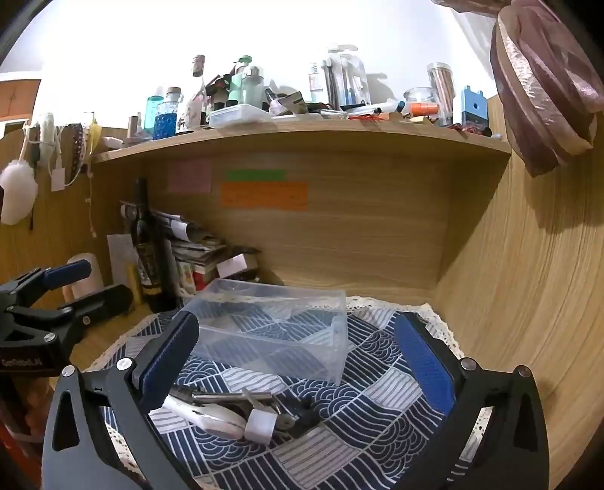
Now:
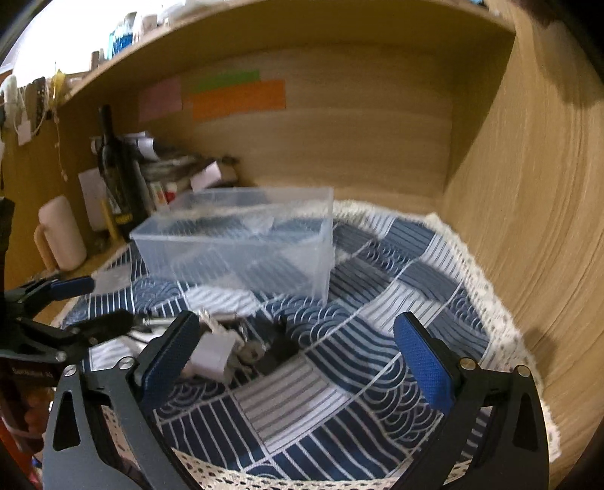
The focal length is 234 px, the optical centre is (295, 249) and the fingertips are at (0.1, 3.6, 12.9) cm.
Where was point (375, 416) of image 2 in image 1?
[377, 462]
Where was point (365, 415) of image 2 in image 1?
[370, 461]
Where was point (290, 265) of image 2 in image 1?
[309, 354]
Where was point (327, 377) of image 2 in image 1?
[341, 438]
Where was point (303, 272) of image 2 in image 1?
[320, 361]
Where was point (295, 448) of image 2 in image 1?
[323, 484]
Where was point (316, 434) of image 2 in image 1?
[337, 475]
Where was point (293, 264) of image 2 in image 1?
[311, 353]
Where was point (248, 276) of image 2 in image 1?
[275, 362]
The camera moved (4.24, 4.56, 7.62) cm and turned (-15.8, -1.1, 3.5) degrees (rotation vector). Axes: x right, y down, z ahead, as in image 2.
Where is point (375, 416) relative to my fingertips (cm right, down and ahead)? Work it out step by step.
Same point in image 1: (377, 462)
Lens distortion: too large to triangulate
Depth ≈ 12.7 cm
Right of the camera ≈ 5.7 cm
Down from the camera ≈ 11.8 cm
Offset = (right, down, depth) - fingertips = (5.7, 11.8, 12.7) - (0.1, 3.6, 12.9) = (5.6, 8.2, -0.2) cm
Would the fingertips close on that exact spot? no
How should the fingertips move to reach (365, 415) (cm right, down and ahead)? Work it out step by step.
Same point in image 1: (370, 461)
Lens distortion: too large to triangulate
Depth ≈ 12.8 cm
Right of the camera ≈ 4.9 cm
Down from the camera ≈ 11.6 cm
Offset = (right, down, depth) - fingertips = (4.9, 11.6, 12.8) - (0.1, 3.6, 12.9) = (4.8, 8.0, -0.1) cm
Would the fingertips close on that exact spot? no
